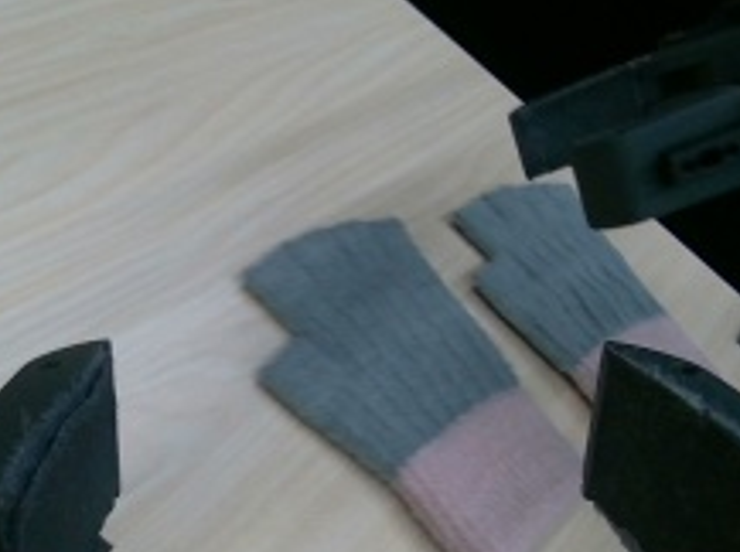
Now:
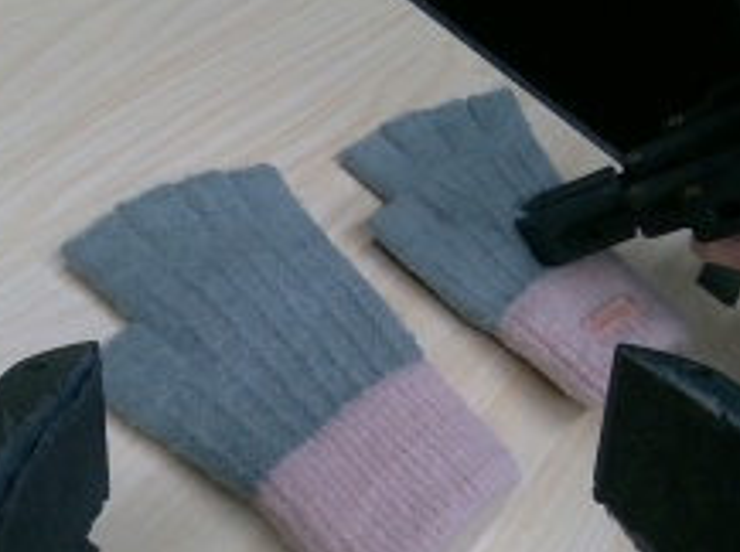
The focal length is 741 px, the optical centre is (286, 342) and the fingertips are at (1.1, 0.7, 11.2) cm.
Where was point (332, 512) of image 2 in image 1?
[456, 495]
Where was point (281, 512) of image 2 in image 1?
[416, 492]
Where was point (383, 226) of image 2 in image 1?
[486, 278]
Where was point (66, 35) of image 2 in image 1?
[233, 99]
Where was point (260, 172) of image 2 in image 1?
[390, 223]
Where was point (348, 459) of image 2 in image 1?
[466, 457]
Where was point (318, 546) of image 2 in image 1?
[445, 520]
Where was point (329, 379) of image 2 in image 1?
[448, 394]
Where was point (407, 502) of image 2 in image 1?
[511, 493]
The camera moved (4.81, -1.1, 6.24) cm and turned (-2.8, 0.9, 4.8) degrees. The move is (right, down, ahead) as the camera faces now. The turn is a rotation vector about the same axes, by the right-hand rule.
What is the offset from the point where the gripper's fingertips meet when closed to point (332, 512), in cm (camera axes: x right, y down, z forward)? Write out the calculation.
Match in image 1: (456, 495)
Lens distortion: small
Corrected for the turn = (456, 495) rotated by (2.8, -0.9, -4.8) degrees = (453, 443)
Parallax in x = 453 − 332 = 121 px
Pixels from centre = 453 − 286 = 167 px
Depth = (focal length × move right − pixels from centre × move ahead) / parallax = (741 × 4.81 − 167 × 6.24) / 121 = (3564.21 − 1042.08) / 121 = 2522.13 / 121 = 20.8 cm
Right of the camera = (x − centre x) × depth / focal length = (332 − 286) × 20.8 / 741 = 1.3 cm
Down from the camera = (y − centre y) × depth / focal length = (512 − 342) × 20.8 / 741 = 4.8 cm
From the fingertips = (right, down, depth) − fingertips = (1.3, 4.8, 20.8) − (1.1, 0.7, 11.2) = (0.2, 4.1, 9.6) cm
Would closing now pinch that exact spot? no
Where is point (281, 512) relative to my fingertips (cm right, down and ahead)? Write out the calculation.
Match in image 1: (416, 492)
Lens distortion: small
Corrected for the turn = (416, 492) rotated by (2.8, -0.9, -4.8) degrees = (413, 444)
Parallax in x = 413 − 281 = 132 px
Pixels from centre = 413 − 286 = 127 px
Depth = (focal length × move right − pixels from centre × move ahead) / parallax = (741 × 4.81 − 127 × 6.24) / 132 = (3564.21 − 792.48) / 132 = 2771.73 / 132 = 21.0 cm
Right of the camera = (x − centre x) × depth / focal length = (281 − 286) × 21.0 / 741 = -0.1 cm
Down from the camera = (y − centre y) × depth / focal length = (512 − 342) × 21.0 / 741 = 4.8 cm
From the fingertips = (right, down, depth) − fingertips = (-0.1, 4.8, 21.0) − (1.1, 0.7, 11.2) = (-1.2, 4.1, 9.8) cm
Would closing now pinch that exact spot? no
